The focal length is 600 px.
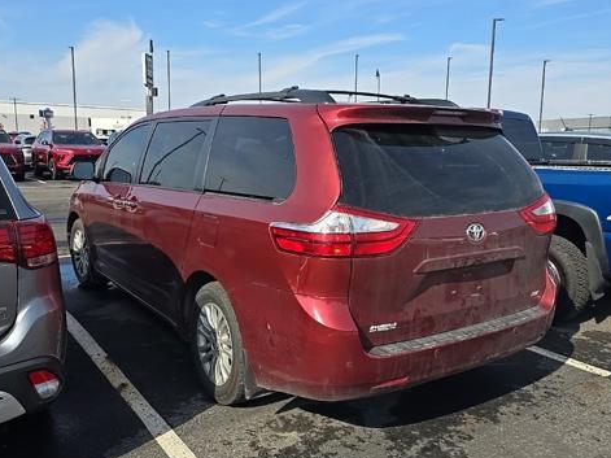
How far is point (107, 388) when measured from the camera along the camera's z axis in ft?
12.9

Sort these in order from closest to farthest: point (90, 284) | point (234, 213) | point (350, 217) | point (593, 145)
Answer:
point (350, 217) < point (234, 213) < point (90, 284) < point (593, 145)

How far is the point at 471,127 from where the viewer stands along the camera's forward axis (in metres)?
3.51

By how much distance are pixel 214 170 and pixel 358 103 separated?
1.05 m

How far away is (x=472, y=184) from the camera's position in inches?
130

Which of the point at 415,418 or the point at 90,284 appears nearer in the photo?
the point at 415,418

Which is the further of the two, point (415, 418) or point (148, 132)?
point (148, 132)

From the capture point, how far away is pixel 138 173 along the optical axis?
15.8 ft

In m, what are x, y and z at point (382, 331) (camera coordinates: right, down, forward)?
(0.37, 0.49, 2.90)

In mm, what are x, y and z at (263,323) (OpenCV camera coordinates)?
(-211, 483, 3077)

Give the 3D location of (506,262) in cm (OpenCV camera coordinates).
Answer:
(112, 19, 334)

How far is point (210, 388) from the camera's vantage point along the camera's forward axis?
370 centimetres

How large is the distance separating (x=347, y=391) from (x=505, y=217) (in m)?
1.32

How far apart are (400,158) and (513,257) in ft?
2.95

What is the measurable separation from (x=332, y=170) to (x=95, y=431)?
197 cm

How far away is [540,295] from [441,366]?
98cm

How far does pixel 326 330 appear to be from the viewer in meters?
2.77

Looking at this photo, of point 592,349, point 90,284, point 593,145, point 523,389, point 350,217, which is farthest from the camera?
point 593,145

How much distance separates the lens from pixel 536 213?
3.54 metres

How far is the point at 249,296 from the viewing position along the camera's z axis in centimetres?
315

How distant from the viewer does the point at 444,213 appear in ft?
10.0

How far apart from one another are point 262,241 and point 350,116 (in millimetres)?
774
